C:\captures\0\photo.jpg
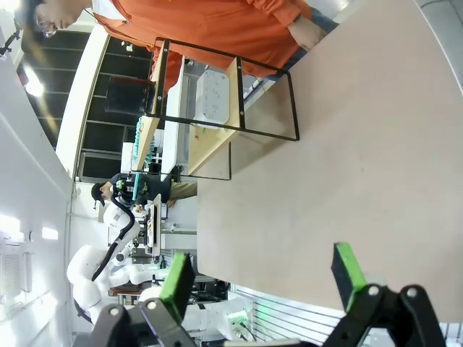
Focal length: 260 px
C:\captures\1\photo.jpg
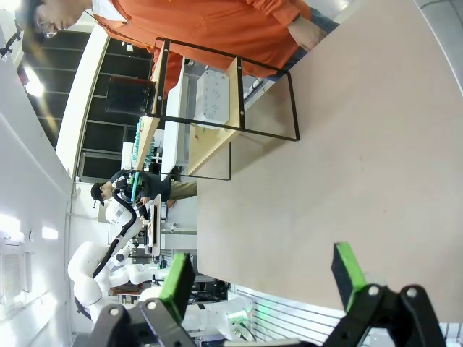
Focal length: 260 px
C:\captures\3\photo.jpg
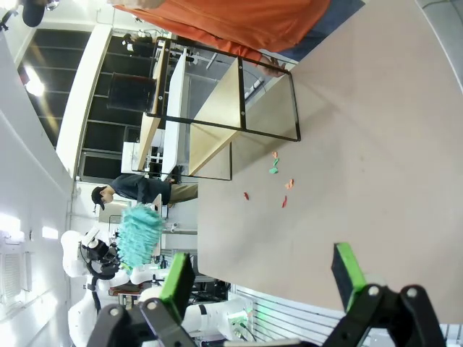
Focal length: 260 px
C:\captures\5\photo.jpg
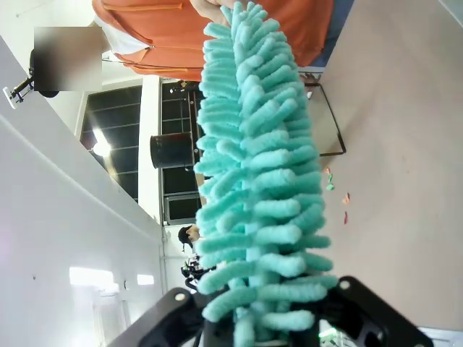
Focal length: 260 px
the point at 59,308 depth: 173.9 centimeters.
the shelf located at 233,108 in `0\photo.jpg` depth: 58.3 centimeters.
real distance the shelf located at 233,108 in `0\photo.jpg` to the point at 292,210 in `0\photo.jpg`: 27.8 centimeters.
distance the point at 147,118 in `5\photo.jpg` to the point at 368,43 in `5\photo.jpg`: 599.3 centimeters.
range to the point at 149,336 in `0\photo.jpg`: 10.6 centimeters.
